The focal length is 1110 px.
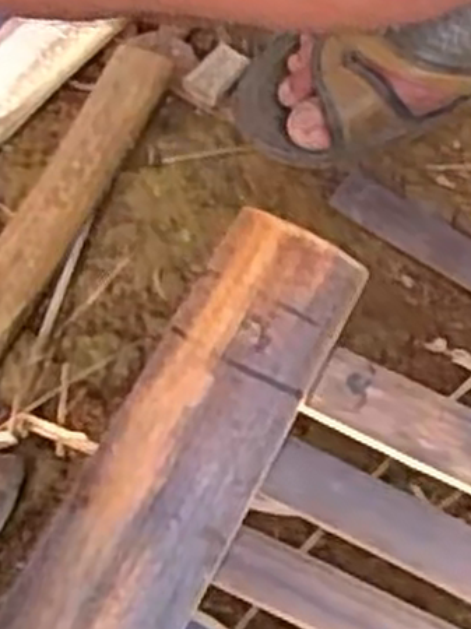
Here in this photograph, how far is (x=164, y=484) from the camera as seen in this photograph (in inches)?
15.56

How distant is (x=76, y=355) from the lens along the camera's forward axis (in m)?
0.56

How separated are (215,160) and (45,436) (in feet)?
0.59

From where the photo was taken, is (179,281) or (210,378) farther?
(179,281)

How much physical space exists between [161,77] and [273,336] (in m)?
0.26

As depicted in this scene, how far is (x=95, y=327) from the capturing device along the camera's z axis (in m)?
0.57

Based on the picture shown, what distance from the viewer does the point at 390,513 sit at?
405 millimetres

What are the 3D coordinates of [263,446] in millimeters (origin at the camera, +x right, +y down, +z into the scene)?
(10, 46, 404)

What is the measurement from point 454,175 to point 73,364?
226 mm

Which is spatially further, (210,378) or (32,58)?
(32,58)

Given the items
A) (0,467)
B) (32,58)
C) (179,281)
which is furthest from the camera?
(32,58)

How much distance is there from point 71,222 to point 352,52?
178mm

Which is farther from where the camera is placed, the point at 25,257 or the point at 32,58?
the point at 32,58

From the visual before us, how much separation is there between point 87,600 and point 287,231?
0.473 ft

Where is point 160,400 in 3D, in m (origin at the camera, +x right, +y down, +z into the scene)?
(-0.026, 0.029, 0.406)

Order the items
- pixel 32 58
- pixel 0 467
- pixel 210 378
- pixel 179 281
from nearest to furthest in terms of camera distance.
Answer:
pixel 210 378 < pixel 0 467 < pixel 179 281 < pixel 32 58

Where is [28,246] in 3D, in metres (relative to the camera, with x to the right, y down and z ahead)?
(-0.104, -0.035, 0.576)

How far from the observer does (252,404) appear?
1.326 feet

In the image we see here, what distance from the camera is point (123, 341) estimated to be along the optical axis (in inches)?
22.35

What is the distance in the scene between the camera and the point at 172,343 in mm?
414

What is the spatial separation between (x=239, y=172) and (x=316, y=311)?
0.22m

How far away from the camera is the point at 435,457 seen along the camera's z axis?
41.0 cm

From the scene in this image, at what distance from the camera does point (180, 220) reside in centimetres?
59.9
